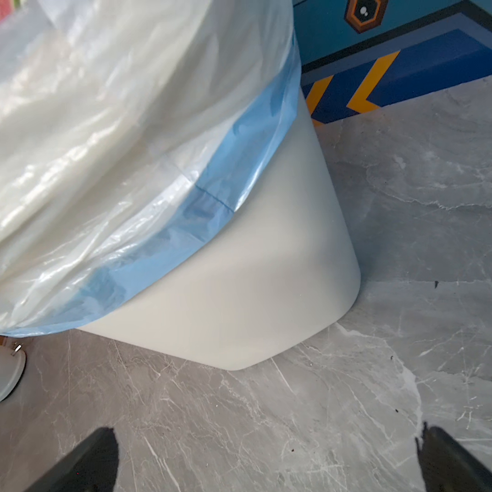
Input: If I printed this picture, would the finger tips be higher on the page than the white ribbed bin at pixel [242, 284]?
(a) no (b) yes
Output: a
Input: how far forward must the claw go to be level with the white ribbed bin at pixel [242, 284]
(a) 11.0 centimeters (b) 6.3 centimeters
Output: a
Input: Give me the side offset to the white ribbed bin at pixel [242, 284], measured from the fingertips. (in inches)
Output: left 0.5 inches
